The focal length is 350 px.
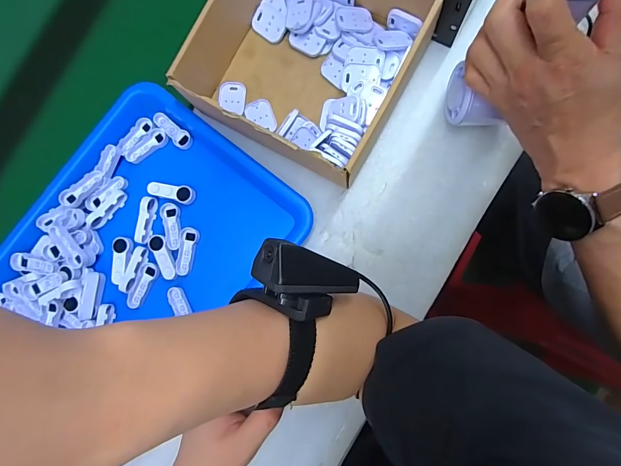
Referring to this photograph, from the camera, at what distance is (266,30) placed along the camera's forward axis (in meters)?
0.403

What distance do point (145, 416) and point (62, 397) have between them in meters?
0.031

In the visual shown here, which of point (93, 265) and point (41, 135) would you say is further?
point (41, 135)

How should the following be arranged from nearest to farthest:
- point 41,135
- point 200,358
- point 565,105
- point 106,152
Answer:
point 200,358 < point 565,105 < point 106,152 < point 41,135

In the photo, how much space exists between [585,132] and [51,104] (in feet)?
1.886

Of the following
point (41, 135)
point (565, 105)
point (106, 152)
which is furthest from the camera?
point (41, 135)

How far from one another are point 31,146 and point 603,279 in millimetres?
634

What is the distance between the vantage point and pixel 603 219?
26.3 centimetres

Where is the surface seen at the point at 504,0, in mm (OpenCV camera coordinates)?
(138, -165, 254)

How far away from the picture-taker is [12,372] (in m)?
0.120

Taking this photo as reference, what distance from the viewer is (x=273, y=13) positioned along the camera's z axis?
1.309 feet

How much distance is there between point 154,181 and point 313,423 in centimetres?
30.9

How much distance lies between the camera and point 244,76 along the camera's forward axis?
404 mm

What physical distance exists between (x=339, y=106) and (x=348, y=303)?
0.698ft

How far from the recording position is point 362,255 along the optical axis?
372mm

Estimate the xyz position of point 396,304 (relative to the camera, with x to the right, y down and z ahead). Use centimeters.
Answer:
(9.0, 7.4, 36.2)

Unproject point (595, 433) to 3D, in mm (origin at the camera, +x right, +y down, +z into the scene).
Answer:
(130, 92, 155)

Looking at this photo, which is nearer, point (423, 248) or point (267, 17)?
point (423, 248)

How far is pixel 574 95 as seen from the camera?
9.72 inches

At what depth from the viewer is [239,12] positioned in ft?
1.259

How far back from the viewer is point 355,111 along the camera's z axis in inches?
13.95

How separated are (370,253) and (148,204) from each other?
0.244 m

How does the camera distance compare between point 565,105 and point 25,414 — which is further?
point 565,105
